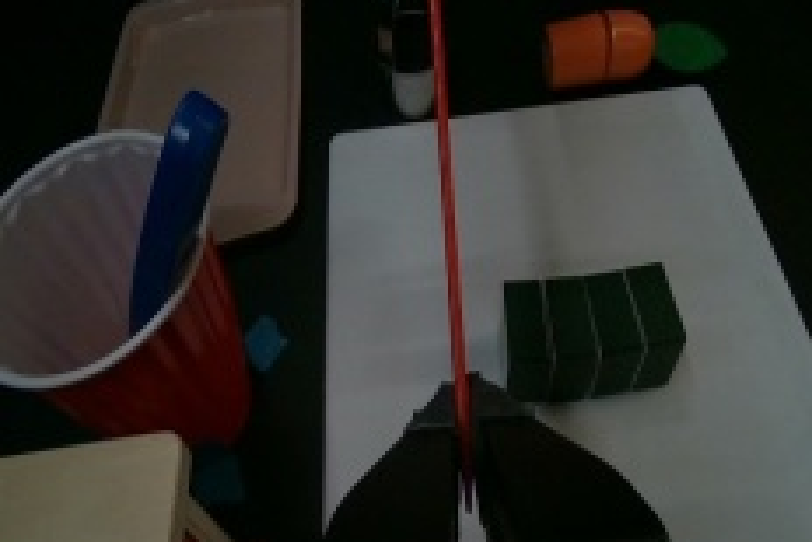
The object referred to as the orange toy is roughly 3 inches long.
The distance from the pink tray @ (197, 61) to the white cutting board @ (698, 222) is 15 inches.
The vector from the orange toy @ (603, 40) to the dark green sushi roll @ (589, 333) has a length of 8 inches.
